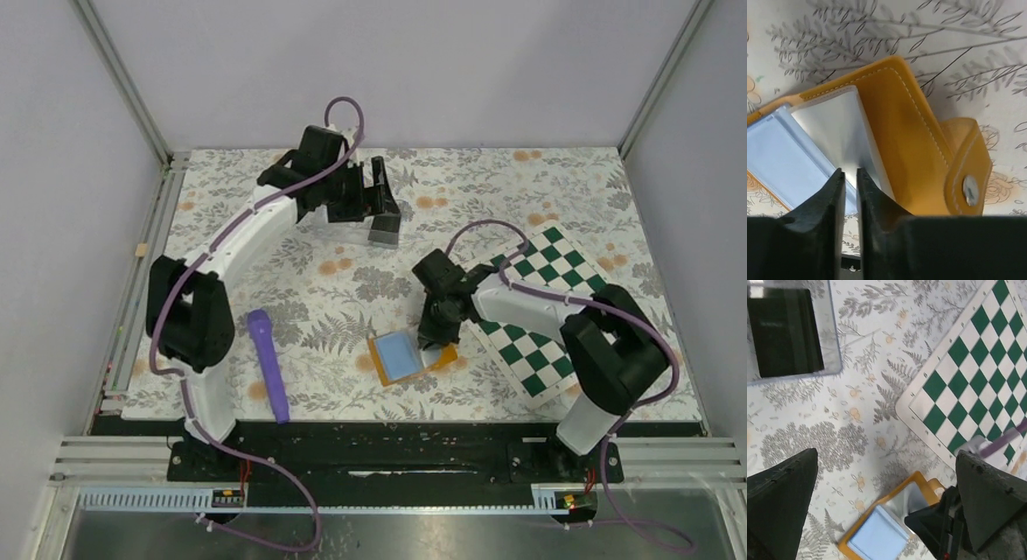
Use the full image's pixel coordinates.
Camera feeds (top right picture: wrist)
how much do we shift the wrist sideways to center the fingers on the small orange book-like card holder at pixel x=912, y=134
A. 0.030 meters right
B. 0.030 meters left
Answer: A
